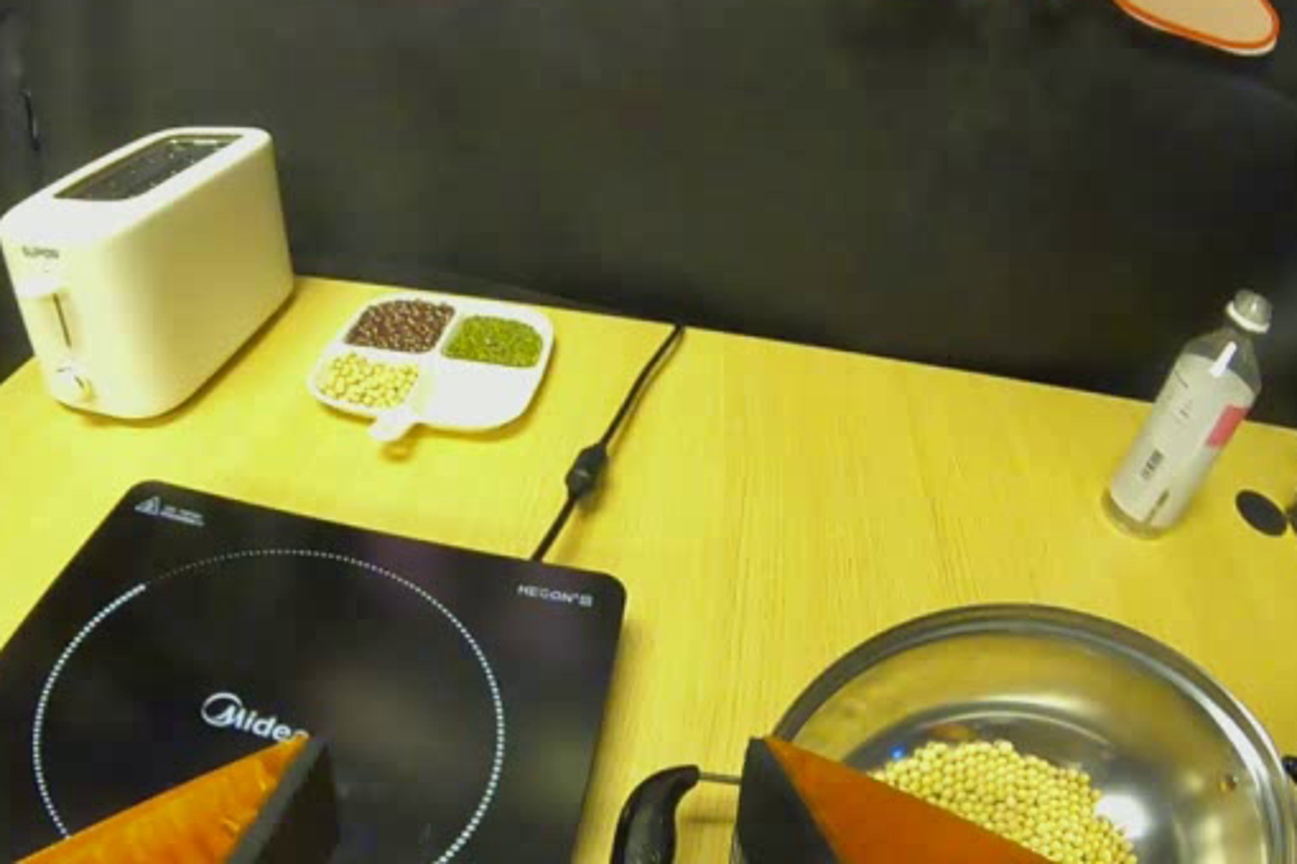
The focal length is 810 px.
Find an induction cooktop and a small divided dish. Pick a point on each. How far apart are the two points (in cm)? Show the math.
Induction cooktop: pixel (240, 628), depth: about 32.6 cm
Small divided dish: pixel (421, 347), depth: about 58.2 cm
Gap in the image plane: about 16.5 cm
Depth gap = 58.2 - 32.6 = 25.6 cm
Straight-line distance = sqrt(gap in the image plane^2 + depth gap^2) = sqrt(16.5^2 + 25.6^2) = 30.5 cm
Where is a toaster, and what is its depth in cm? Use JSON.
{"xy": [149, 245], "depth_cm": 43.6}
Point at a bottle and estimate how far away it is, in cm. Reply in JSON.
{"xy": [1214, 386], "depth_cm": 36.4}
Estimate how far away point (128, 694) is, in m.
0.286
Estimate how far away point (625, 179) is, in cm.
56.4
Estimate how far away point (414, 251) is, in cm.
64.8
